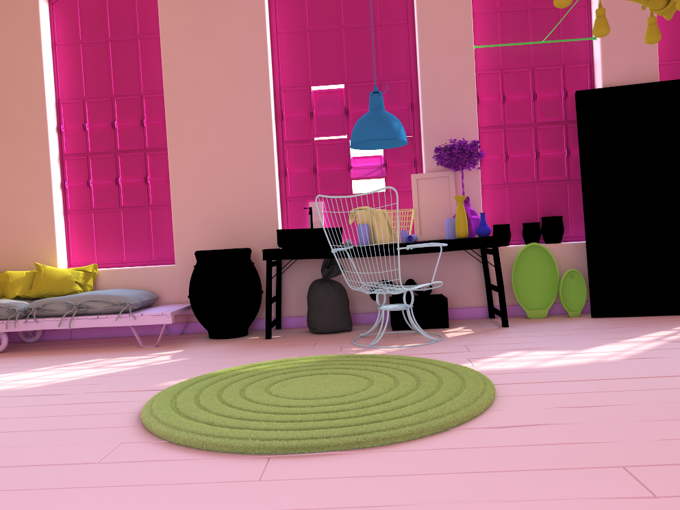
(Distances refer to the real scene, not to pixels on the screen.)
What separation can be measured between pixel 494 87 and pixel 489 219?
4.41 ft

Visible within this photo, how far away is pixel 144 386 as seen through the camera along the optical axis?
385 cm

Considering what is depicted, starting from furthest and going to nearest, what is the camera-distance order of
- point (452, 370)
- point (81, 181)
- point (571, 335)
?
point (81, 181) → point (571, 335) → point (452, 370)

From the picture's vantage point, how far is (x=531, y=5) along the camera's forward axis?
6202 mm

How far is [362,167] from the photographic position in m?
6.30

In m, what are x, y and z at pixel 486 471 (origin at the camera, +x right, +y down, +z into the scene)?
(0.52, 0.77, 2.16)

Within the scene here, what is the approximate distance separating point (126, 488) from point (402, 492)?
1.00 metres

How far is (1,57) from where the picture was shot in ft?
20.6

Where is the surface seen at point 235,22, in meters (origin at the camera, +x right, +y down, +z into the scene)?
(-1.05, -2.34, 6.14)

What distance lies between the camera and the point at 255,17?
20.1ft

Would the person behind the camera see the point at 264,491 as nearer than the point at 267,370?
Yes

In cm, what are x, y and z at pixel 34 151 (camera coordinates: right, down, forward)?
(-315, -106, 628)

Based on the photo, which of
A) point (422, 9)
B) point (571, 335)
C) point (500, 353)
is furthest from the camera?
point (422, 9)

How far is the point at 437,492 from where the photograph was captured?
200 cm

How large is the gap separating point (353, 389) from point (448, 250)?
2450mm

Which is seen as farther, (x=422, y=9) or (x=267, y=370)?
(x=422, y=9)

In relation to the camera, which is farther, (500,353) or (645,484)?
(500,353)

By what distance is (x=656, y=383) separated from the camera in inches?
127

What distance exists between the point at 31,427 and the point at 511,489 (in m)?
2.39

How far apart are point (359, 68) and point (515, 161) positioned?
1875mm

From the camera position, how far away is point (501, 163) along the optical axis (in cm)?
625

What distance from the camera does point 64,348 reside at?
5667 mm

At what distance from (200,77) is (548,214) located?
3.81 meters
